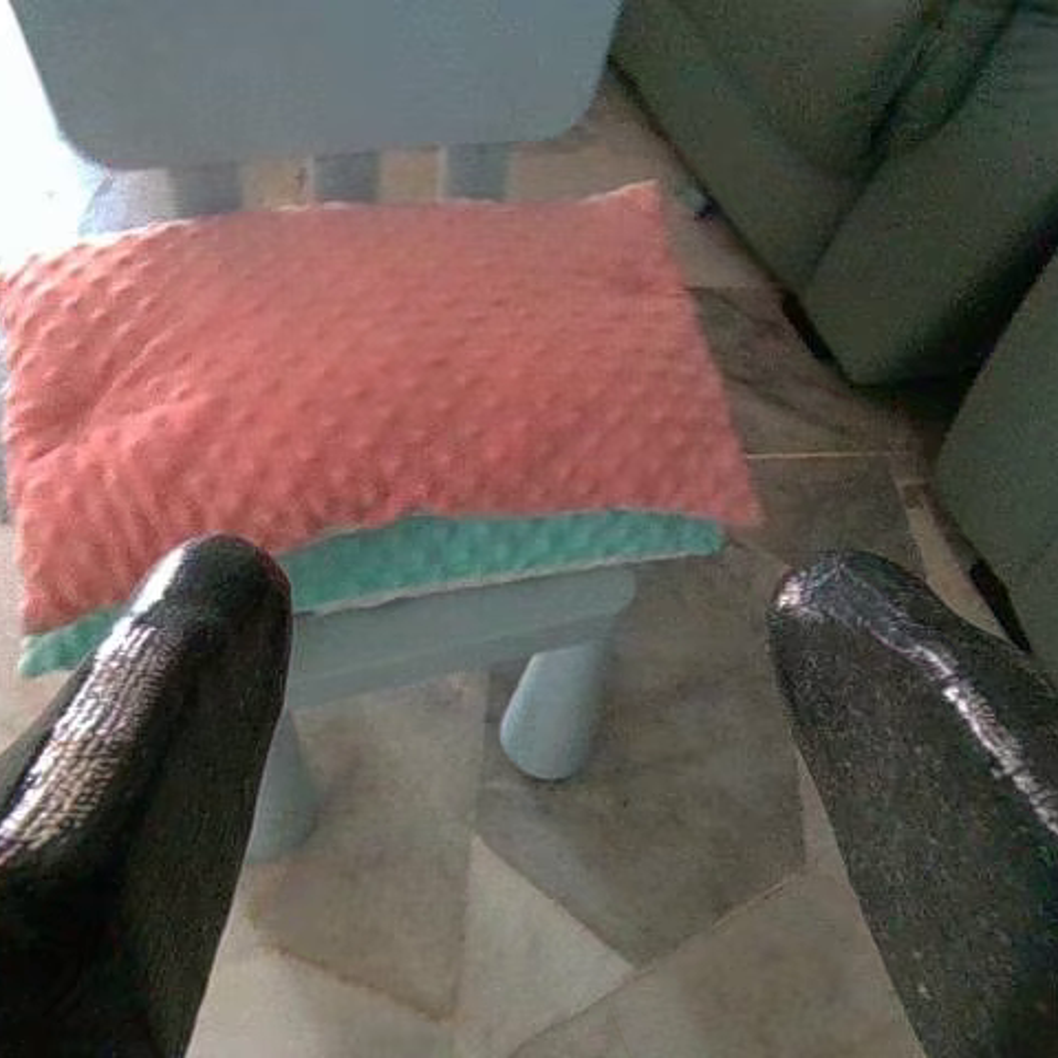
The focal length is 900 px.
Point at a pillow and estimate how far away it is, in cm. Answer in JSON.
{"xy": [366, 395], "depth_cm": 45.8}
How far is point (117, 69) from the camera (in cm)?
49.6
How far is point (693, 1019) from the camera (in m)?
0.727
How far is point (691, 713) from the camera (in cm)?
87.9
